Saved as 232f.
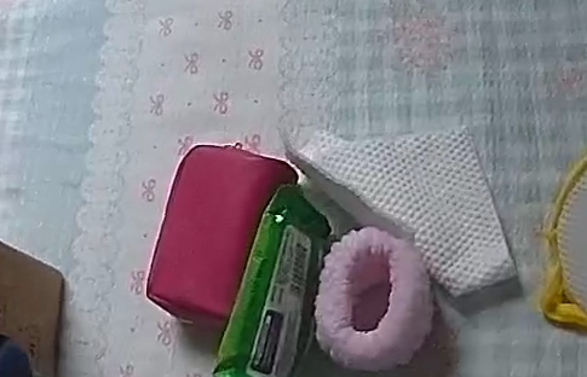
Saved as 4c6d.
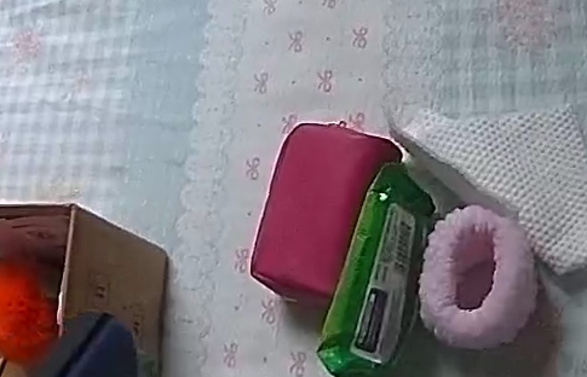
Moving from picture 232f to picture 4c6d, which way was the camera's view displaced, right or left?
left
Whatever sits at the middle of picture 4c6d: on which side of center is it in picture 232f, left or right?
left
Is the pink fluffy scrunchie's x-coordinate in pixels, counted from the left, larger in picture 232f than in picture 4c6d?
no
